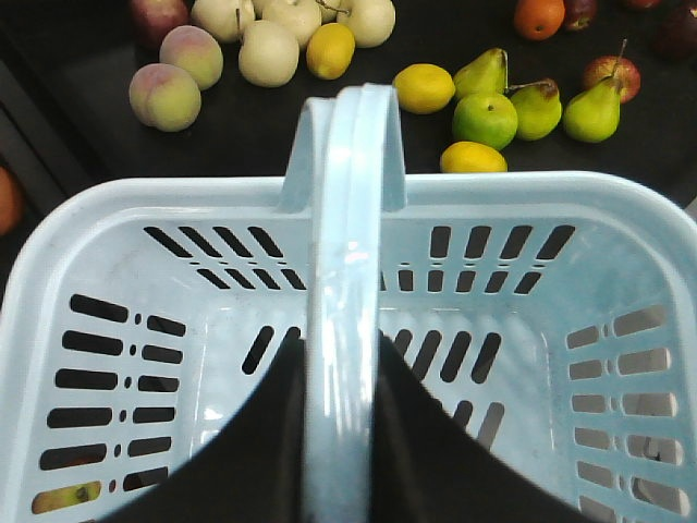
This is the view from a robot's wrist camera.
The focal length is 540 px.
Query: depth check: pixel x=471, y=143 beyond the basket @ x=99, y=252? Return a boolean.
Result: true
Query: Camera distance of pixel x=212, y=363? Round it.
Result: approximately 34 cm
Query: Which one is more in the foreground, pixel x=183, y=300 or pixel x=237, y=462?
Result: pixel x=237, y=462
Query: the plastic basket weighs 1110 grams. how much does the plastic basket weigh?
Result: 1110 grams
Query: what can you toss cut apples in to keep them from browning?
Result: a bit of lemon juice
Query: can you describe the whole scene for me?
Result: a light blue plastic basket with slotted sides fills most of the view, and its handle arches up toward the camera. behind it, fruits in yellow, green, red and pinkish tones are scattered on a dark surface. a blurry dark shape shows at the bottom of the view.
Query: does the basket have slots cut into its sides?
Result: yes, there are rows of slots along its sides.
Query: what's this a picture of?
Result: it's a pale blue plastic basket with a handle, with various fruits lying on a dark surface behind it.
